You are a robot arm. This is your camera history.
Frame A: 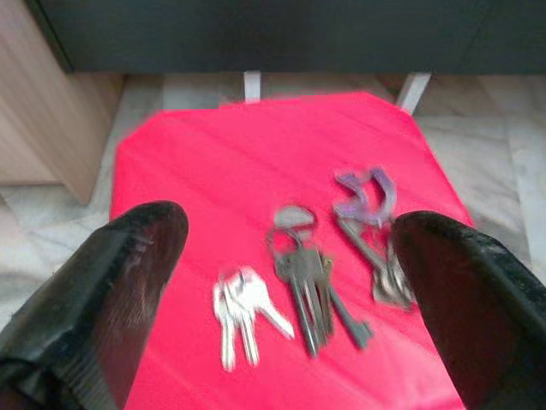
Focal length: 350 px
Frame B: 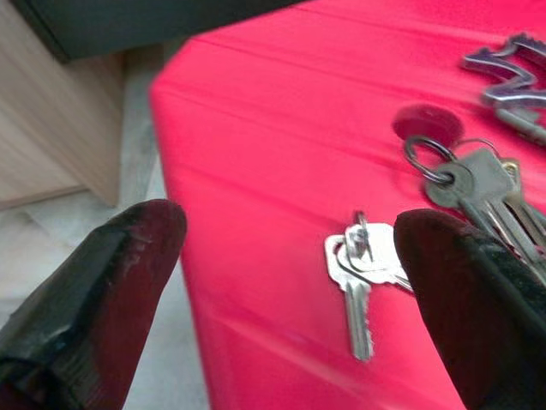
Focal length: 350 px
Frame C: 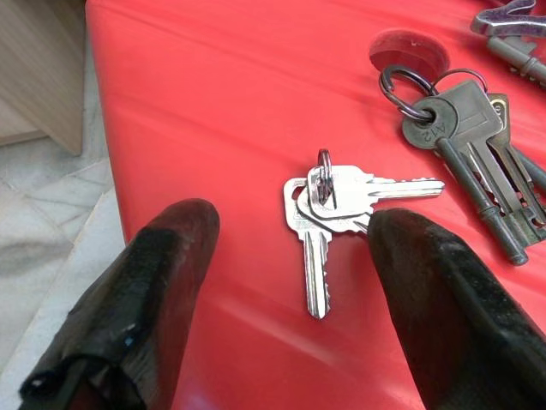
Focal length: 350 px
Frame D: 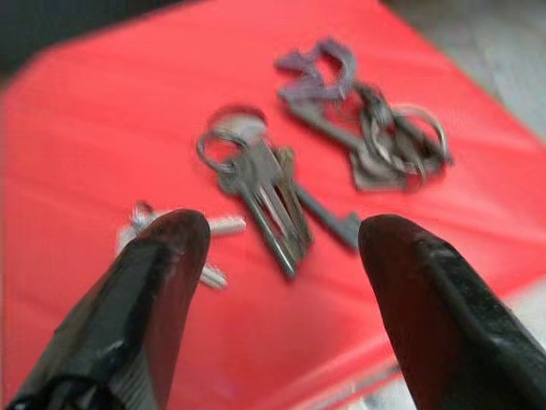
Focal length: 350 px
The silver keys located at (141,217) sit 15.7 centimeters from the camera.
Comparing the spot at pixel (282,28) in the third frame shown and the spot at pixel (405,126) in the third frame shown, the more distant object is the spot at pixel (282,28) in the third frame shown.
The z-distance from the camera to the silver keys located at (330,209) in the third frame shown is 11.2 centimeters.
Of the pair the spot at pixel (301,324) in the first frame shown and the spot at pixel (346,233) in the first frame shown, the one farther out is the spot at pixel (346,233) in the first frame shown.
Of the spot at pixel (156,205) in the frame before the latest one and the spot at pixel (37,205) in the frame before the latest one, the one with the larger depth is the spot at pixel (37,205) in the frame before the latest one.
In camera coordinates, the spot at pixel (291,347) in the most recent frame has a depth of 12.8 centimeters.
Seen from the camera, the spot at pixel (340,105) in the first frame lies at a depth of 32.1 centimeters.
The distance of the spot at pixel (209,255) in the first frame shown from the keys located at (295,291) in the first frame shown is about 6.2 centimeters.
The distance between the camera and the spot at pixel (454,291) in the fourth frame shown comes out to 6.1 centimeters.
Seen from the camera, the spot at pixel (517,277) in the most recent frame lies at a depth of 14.1 centimeters.
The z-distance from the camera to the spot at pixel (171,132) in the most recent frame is 18.6 centimeters.
